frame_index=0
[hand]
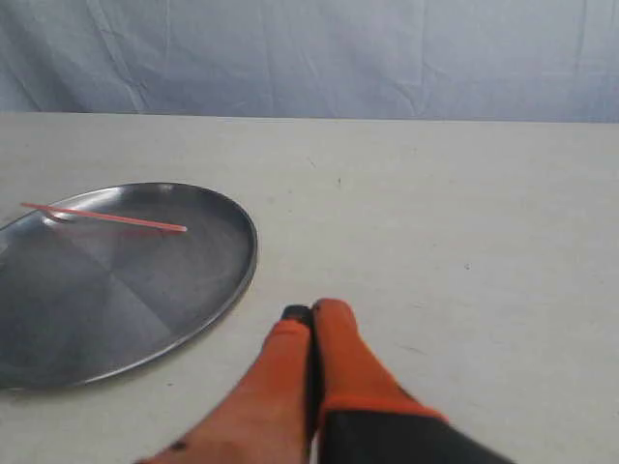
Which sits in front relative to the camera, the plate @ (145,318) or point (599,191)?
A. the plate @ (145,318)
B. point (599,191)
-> A.
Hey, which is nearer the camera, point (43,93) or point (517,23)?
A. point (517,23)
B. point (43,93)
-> A.
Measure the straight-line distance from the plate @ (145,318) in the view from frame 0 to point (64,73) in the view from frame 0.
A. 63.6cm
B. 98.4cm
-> A.
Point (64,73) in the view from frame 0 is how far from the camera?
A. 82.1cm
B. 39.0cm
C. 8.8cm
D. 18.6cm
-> A.
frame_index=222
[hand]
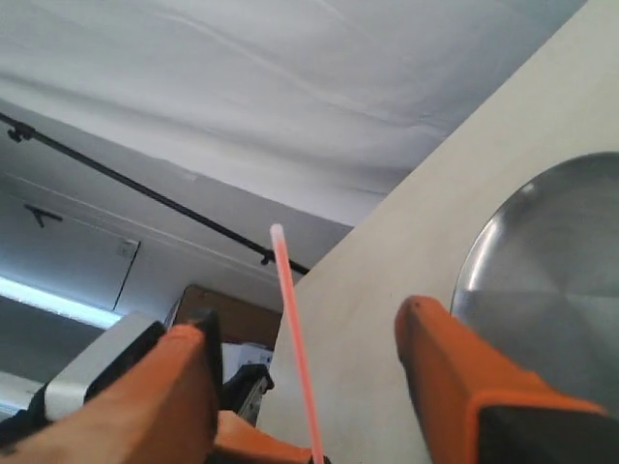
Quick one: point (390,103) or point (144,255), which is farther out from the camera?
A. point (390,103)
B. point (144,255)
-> B.
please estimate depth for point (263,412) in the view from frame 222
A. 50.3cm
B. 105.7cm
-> B.
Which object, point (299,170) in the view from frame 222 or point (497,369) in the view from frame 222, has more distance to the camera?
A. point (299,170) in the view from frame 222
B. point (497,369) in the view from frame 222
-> A.
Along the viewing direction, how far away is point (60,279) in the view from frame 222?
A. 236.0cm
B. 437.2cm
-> A.
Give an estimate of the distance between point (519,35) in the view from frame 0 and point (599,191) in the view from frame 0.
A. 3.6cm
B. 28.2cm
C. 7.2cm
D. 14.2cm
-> B.
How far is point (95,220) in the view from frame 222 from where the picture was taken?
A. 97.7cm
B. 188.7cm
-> B.
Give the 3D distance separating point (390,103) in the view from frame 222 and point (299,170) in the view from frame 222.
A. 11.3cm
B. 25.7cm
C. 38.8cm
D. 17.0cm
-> B.
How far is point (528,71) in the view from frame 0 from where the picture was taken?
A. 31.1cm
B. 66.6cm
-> B.
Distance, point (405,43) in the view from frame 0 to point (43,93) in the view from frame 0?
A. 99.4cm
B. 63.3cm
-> B.
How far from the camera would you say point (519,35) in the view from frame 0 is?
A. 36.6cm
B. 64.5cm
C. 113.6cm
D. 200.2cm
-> B.
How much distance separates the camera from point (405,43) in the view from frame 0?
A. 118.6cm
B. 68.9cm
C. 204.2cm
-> B.
